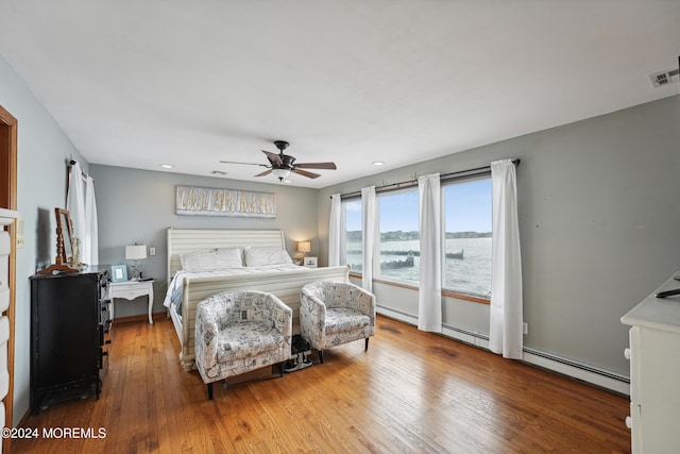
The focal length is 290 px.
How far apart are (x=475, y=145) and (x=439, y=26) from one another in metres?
2.26

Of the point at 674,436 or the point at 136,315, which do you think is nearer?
the point at 674,436

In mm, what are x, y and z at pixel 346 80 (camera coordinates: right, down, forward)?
(47, -1004, 1956)

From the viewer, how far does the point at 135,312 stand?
452 centimetres

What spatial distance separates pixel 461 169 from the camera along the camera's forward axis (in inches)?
144

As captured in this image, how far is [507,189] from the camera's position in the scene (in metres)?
3.09

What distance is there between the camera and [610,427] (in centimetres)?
201

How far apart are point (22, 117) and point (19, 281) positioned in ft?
3.72

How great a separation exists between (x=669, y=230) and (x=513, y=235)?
3.56ft

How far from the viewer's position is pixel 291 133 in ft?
9.78

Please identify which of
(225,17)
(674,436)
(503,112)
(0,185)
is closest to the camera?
(674,436)

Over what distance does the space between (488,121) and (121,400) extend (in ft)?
13.2

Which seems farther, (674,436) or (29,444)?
(29,444)

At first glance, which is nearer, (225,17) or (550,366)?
(225,17)

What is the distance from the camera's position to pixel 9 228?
5.60 feet

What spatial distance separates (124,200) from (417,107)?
4.63 meters

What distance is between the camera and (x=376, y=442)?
188cm

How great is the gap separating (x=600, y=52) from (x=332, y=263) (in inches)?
191

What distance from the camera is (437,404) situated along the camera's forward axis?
2301mm

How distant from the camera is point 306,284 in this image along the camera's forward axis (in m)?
3.54

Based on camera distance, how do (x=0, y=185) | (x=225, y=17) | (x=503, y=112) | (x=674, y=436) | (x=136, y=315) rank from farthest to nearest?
(x=136, y=315) > (x=503, y=112) > (x=0, y=185) > (x=225, y=17) > (x=674, y=436)

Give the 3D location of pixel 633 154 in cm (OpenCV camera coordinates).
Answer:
(244, -60, 237)

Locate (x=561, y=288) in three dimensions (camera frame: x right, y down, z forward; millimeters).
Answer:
(2152, 599, 2773)
